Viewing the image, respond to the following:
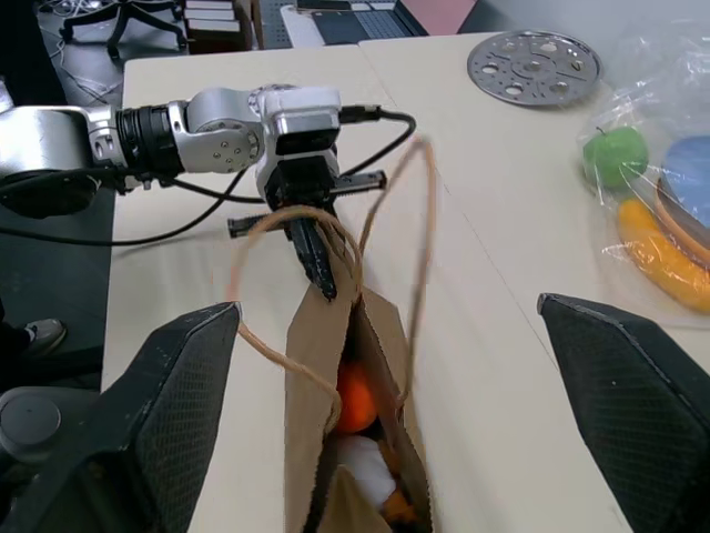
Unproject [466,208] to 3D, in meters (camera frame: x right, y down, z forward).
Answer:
(0.139, -0.069, 0.518)

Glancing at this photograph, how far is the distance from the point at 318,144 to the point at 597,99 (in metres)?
0.593

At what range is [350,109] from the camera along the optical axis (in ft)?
0.940

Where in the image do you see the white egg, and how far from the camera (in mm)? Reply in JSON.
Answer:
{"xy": [365, 476], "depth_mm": 305}

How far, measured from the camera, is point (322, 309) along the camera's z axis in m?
0.302

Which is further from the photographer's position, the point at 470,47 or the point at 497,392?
the point at 470,47

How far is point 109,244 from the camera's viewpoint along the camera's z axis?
1.453 ft

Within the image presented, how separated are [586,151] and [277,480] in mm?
512

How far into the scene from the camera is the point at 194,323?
0.082m

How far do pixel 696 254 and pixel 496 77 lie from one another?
40.2 cm

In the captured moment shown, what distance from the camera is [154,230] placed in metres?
0.456

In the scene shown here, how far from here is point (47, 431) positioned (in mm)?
431

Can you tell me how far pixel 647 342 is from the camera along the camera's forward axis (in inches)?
2.78

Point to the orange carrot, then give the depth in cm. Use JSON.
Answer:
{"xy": [355, 401], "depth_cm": 31.3}

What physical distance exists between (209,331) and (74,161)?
295mm

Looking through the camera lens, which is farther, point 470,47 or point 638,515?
point 470,47

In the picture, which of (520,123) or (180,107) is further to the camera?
(520,123)

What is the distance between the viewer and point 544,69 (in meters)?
0.693

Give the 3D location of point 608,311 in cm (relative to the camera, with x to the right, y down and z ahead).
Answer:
(4.9, 0.8, 8.2)
